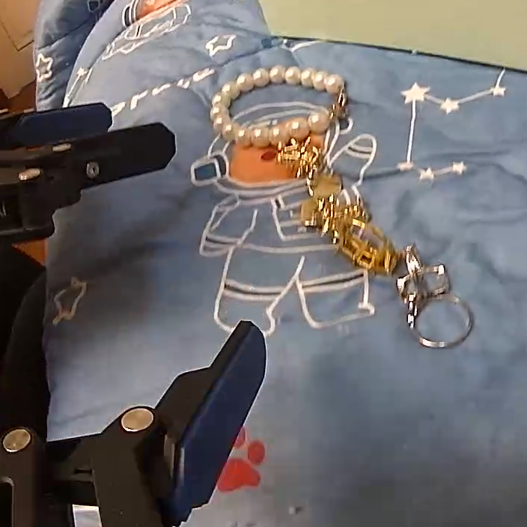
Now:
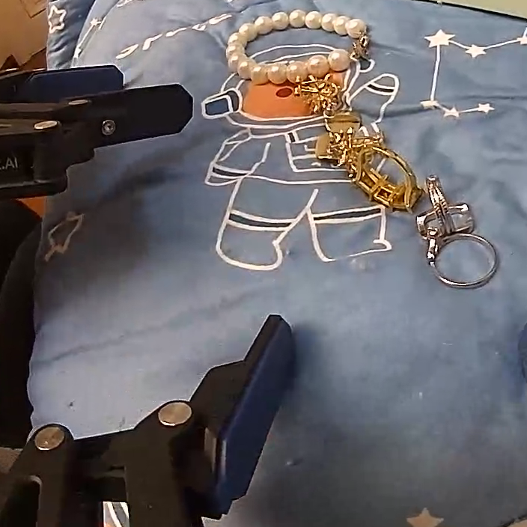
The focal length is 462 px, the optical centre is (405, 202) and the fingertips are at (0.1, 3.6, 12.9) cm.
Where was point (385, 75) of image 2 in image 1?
[363, 136]
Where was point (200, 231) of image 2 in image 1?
[196, 299]
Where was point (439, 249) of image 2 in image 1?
[418, 311]
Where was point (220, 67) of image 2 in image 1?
[205, 128]
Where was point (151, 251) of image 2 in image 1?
[152, 318]
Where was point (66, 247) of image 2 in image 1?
[72, 313]
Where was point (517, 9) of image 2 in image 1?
[490, 56]
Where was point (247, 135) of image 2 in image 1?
[235, 201]
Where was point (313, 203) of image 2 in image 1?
[300, 271]
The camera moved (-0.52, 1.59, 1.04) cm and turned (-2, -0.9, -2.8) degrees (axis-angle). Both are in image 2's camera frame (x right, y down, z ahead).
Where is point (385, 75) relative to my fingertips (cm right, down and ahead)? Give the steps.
Same point in image 1: (363, 136)
Lens distortion: small
Corrected for the turn = (363, 136) rotated by (2, 0.9, 2.8) degrees = (374, 118)
Disparity in y = 118 - 75 = 43 px
Pixels from centre = 118 - 202 = -84 px
Depth = (focal length * move down - pixels from centre * move ahead) / disparity = (462 * 1.59 - (-84) * 1.04) / 43 = (734.58 - (-87.36)) / 43 = 821.94 / 43 = 19.1 cm
Right of the camera ≈ -0.9 cm
Down from the camera ≈ -5.4 cm
Offset = (right, down, depth) - fingertips = (-0.9, -5.4, 19.1) - (0.1, 3.6, 12.9) = (-1.0, -9.0, 6.2) cm
Between the fingers? no
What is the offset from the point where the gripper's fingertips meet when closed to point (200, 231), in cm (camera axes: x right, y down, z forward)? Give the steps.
Same point in image 1: (196, 299)
Lens distortion: too large to triangulate
Depth ≈ 14.0 cm
Right of the camera ≈ -6.7 cm
Down from the camera ≈ 1.0 cm
Offset = (right, down, depth) - fingertips = (-6.7, 1.0, 14.0) - (0.1, 3.6, 12.9) = (-6.8, -2.6, 1.1) cm
Between the fingers? no
